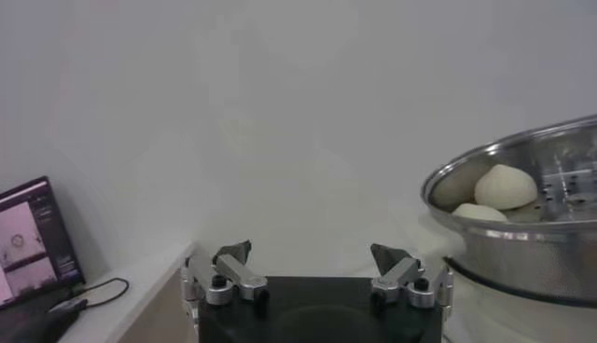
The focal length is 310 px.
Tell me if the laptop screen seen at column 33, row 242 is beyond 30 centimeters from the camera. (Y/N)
Y
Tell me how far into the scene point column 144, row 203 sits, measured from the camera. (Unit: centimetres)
Close to 71.8 centimeters.
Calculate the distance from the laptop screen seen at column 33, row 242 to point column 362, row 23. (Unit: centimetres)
89.1 centimeters
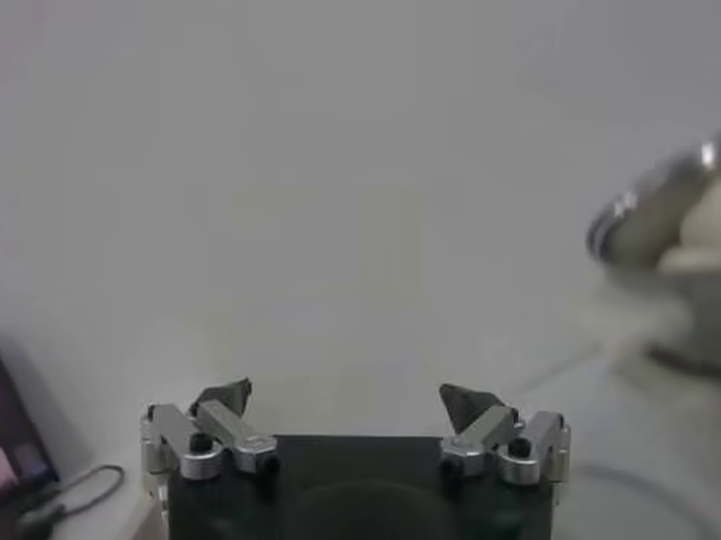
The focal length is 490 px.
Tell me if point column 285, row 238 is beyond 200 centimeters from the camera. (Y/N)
N
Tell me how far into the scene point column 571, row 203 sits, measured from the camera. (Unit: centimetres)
Close to 62.9 centimeters.
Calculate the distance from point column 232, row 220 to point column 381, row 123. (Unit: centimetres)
23.7 centimeters
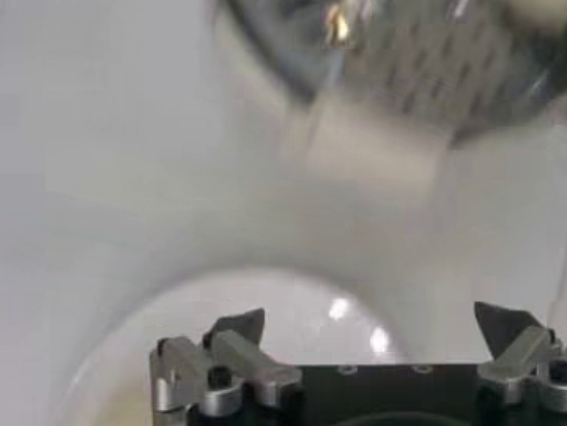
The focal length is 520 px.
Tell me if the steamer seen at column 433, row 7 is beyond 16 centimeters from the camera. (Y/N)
Y
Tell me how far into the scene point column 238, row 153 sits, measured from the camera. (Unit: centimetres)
Close to 48.3 centimeters.
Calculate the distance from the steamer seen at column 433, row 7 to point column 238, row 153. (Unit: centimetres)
21.5 centimeters
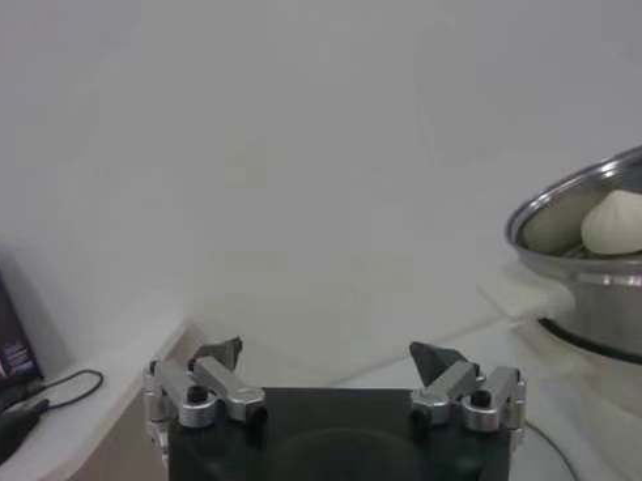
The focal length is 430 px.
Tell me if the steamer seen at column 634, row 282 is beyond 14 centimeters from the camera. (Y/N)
Y
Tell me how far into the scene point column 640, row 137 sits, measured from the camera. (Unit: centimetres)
Close to 63.6 centimeters.
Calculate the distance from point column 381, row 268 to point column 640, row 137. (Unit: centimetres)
41.8 centimeters
